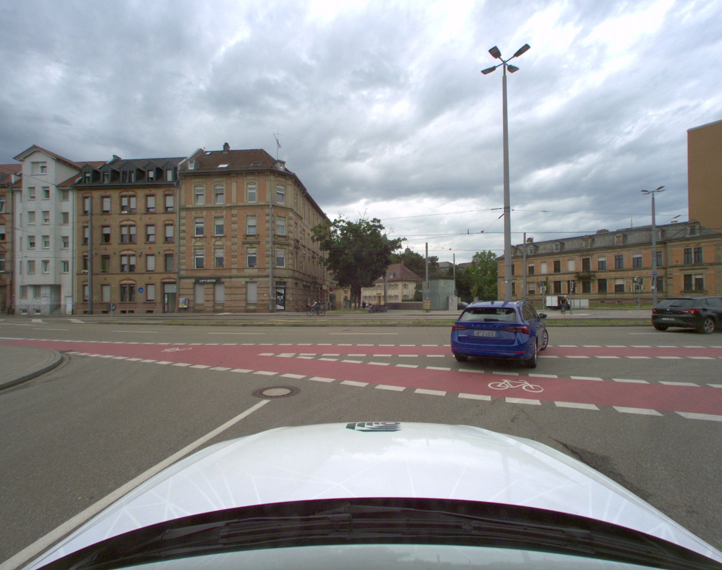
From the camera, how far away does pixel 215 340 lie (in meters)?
12.8

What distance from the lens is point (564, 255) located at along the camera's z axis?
65901mm

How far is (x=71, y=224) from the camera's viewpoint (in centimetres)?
3852

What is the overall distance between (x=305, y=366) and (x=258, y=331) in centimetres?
921

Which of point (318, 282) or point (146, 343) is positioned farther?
point (318, 282)

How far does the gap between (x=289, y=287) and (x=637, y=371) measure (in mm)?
33740

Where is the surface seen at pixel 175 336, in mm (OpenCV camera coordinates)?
(-8031, 2239, 14485)

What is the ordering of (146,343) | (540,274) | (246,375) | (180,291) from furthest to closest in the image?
(540,274) > (180,291) > (146,343) > (246,375)

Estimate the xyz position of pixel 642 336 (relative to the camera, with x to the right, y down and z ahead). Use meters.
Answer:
(10.09, 1.84, 11.55)

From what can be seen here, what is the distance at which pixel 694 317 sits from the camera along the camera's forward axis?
12.0m

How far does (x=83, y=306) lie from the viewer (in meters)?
38.0

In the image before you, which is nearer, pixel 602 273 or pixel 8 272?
pixel 8 272

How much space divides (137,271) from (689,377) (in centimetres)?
4437

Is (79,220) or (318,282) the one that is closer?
(79,220)

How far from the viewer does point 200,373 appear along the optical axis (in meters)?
7.11

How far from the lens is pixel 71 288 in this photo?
38202 mm

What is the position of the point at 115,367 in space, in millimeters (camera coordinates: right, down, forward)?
(-6113, 2026, 8318)

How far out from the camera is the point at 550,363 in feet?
24.3

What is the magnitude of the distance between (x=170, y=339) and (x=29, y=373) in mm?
6352

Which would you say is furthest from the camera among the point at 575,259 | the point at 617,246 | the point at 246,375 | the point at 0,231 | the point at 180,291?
the point at 575,259

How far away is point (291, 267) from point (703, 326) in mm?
33117

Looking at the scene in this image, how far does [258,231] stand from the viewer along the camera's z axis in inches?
1433

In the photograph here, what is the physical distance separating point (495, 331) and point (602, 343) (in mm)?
6178
